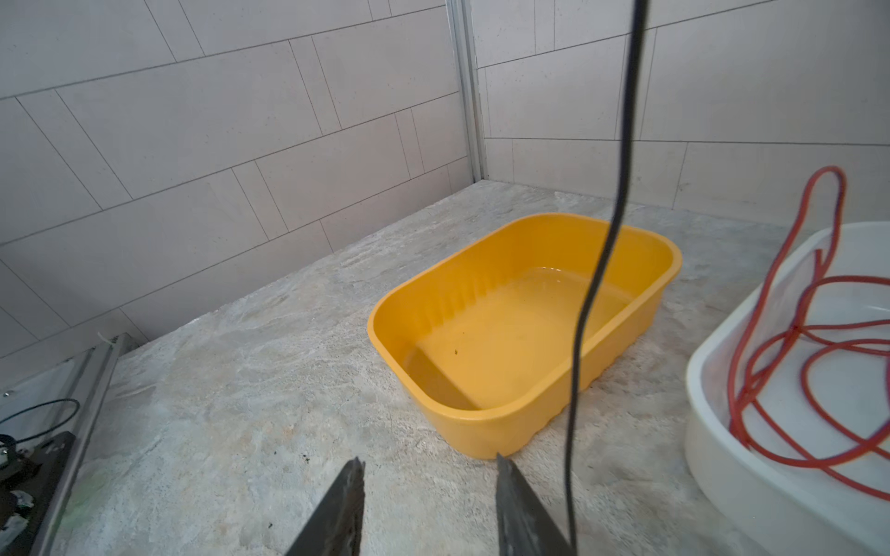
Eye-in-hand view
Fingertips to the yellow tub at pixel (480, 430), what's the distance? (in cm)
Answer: 9.2 cm
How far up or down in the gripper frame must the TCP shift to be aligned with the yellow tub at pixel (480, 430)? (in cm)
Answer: down 5.5 cm
